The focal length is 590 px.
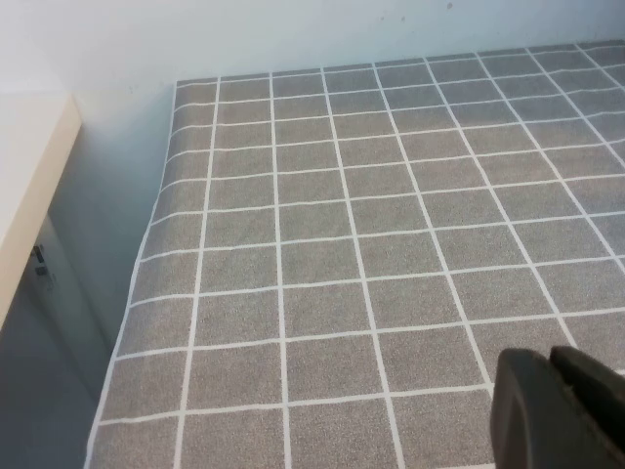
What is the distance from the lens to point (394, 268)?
369mm

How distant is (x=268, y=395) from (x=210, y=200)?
183 mm

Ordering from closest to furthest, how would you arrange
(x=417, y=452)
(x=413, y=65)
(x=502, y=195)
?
(x=417, y=452), (x=502, y=195), (x=413, y=65)

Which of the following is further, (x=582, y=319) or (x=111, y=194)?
(x=111, y=194)

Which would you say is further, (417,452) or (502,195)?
(502,195)

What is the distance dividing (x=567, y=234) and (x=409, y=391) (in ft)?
0.53

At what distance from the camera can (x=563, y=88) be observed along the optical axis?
52.4 centimetres

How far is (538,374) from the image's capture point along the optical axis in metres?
0.10

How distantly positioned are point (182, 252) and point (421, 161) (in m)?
0.20

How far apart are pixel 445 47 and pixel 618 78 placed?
6.29 inches

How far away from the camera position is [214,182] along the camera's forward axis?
45.8cm

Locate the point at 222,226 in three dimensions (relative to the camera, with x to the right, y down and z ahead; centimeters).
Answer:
(-6.1, -1.1, 41.6)

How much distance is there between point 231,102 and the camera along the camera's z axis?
55.7 cm

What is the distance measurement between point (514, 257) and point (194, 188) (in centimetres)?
23.7

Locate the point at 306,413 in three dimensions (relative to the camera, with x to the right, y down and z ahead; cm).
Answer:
(-0.1, 8.5, 29.4)

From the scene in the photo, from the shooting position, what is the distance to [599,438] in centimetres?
7.8

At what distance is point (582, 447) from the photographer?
0.08 meters

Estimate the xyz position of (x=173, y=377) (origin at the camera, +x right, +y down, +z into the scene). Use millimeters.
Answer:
(-73, 73, 317)

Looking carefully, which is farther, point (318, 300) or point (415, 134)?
point (415, 134)

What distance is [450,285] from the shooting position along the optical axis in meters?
0.35

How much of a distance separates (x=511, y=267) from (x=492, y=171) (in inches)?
4.11

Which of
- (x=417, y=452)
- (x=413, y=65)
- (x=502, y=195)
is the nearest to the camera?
(x=417, y=452)

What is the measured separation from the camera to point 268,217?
0.42 m
